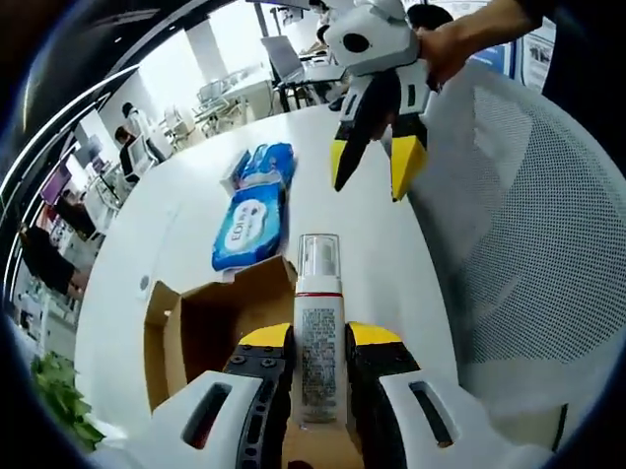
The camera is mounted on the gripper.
1. Estimate the distance between the camera and the open cardboard shoe box located at (x=190, y=329). A rough figure will do.
208 millimetres
2. Tell me the distance from the camera to the surface at (x=408, y=160). A rough figure will do.
138 millimetres
3. What's the distance from my viewpoint to the surface at (x=245, y=171)? A rough figure will do.
412 millimetres
4. Please verify whether the lens is less than 200 millimetres from the white table located at (x=195, y=215). Yes or no?
no
5. Looking at this photo, what's the depth of the surface at (x=362, y=148)? A rough figure will do.
181 millimetres
